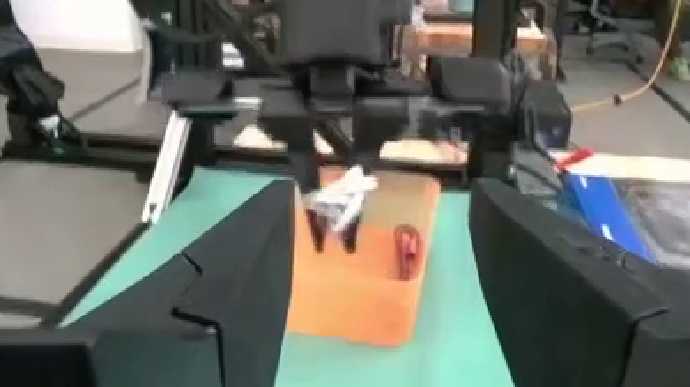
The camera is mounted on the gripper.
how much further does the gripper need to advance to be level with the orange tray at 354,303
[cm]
about 26.2 cm
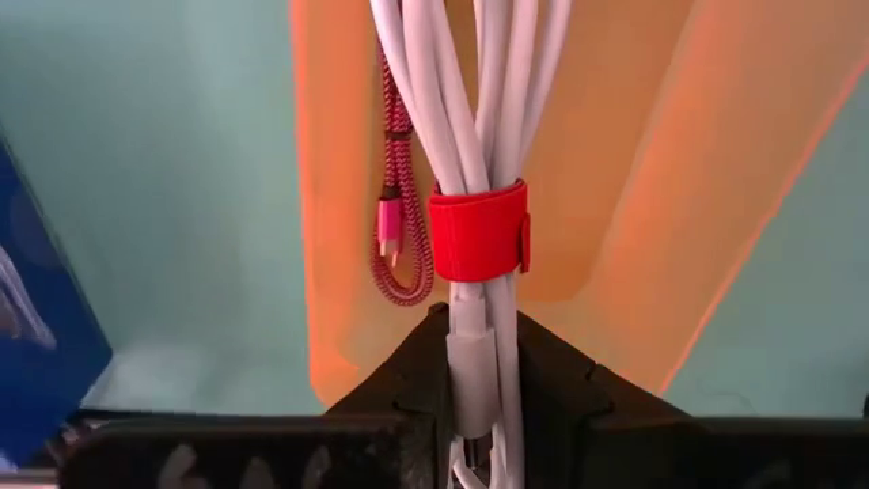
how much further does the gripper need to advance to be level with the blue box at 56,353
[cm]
about 10.0 cm
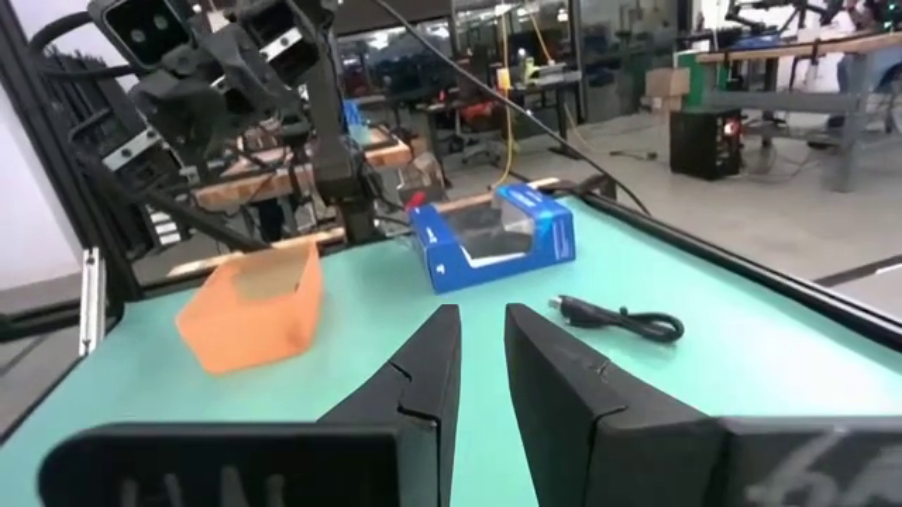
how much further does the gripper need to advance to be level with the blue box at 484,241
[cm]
about 31.8 cm
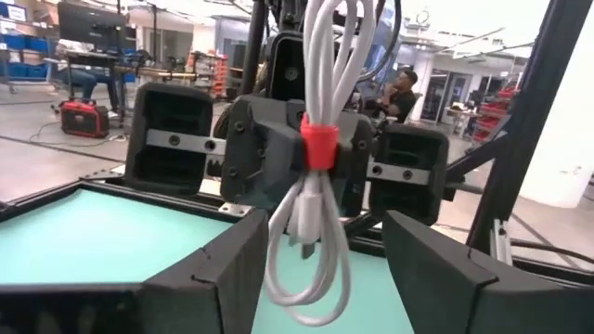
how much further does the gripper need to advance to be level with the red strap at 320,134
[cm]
about 1.1 cm
